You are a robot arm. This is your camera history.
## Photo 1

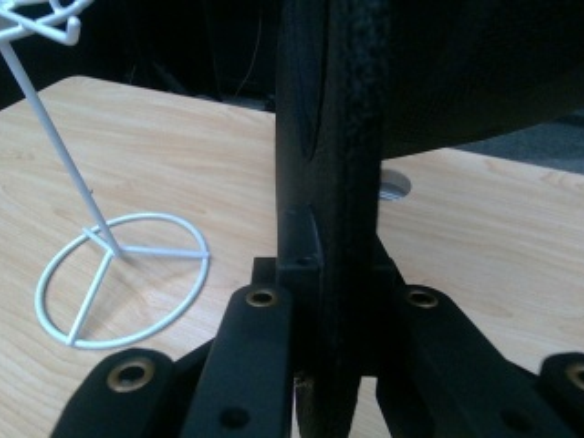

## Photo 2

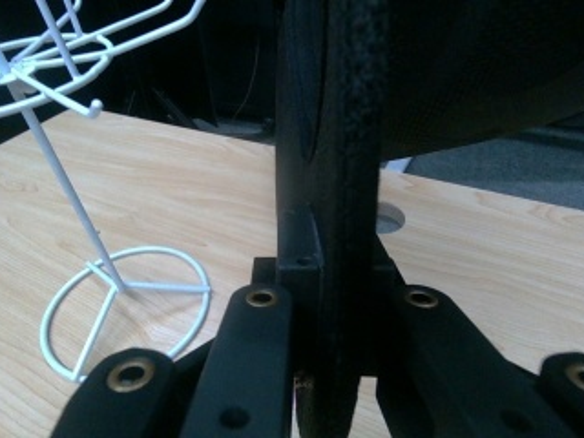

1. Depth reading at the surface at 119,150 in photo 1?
460 mm or so.
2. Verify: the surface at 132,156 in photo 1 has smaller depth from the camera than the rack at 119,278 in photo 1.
no
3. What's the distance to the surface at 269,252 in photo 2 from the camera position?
Close to 370 mm.
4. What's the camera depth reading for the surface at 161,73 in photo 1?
It's roughly 1560 mm from the lens.
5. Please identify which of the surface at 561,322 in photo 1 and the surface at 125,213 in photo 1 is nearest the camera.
The surface at 561,322 in photo 1.
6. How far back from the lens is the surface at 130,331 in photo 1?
279 mm or so.
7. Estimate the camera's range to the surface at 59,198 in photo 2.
Its depth is about 454 mm.
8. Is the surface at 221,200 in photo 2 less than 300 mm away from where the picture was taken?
no
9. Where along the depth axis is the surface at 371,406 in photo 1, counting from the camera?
Around 238 mm.
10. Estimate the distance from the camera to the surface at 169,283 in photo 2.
331 mm from the camera.
